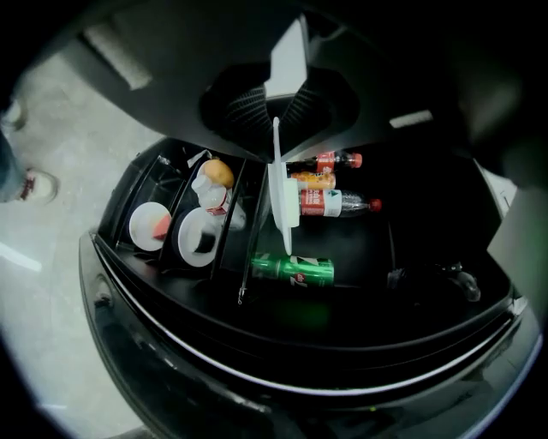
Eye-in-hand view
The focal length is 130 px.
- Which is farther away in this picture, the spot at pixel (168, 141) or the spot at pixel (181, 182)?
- The spot at pixel (181, 182)
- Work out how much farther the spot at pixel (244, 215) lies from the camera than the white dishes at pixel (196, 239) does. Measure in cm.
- 9.8 cm
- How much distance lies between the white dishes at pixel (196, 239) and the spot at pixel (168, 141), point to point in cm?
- 31.9 cm
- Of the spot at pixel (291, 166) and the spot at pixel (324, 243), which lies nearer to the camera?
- The spot at pixel (291, 166)
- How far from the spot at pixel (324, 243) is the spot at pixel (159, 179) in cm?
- 71.0 cm
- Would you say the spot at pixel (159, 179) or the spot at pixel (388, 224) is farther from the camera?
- The spot at pixel (159, 179)
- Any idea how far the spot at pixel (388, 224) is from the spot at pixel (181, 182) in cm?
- 75.6 cm
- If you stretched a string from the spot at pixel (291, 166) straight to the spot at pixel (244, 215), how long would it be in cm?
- 19.6 cm
